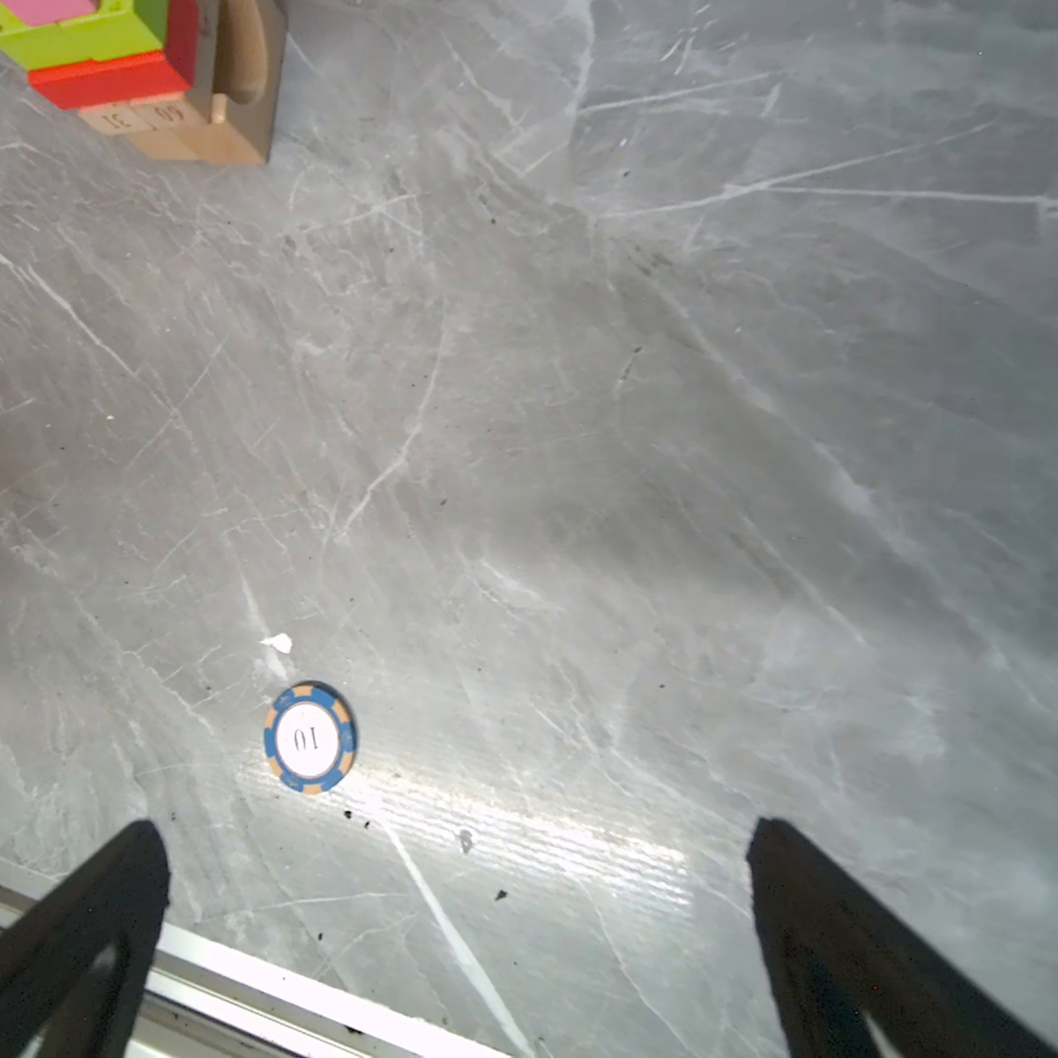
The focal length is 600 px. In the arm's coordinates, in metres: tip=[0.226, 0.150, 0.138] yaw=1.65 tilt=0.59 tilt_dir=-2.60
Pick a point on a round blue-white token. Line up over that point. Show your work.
Round blue-white token: at (308, 729)
Going straight down, the gripper lands at: (549, 678)
Offset right in the image ≈ -0.096 m
Offset up in the image ≈ -0.023 m
Image right, in the arm's axes = (cos(yaw), sin(yaw)) = (cos(1.65), sin(1.65)) = (-0.079, 0.997)
Image up, in the arm's axes = (-sin(yaw), cos(yaw)) = (-0.997, -0.079)
Move = offset right × image right + offset up × image up = -0.096 × (-0.079, 0.997) + (-0.023) × (-0.997, -0.079) = (0.031, -0.094) m
Goal = tip + move = (0.226, 0.150) + (0.031, -0.094) = (0.257, 0.056) m
Length of the move = √(0.031² + (-0.094)²) = 0.099 m
Lined up before moving (within 0.02 m)? 0.099 ≥ 0.02, so no
